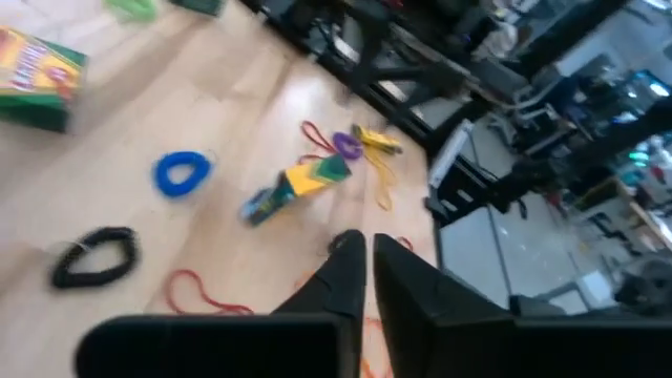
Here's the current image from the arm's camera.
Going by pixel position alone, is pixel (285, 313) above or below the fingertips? below
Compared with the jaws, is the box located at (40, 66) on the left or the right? left
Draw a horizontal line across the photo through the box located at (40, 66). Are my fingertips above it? no
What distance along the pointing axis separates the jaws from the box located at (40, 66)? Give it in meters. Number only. 0.182
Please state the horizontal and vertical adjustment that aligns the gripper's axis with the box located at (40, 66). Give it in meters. 0.242 to the left, then 0.058 up
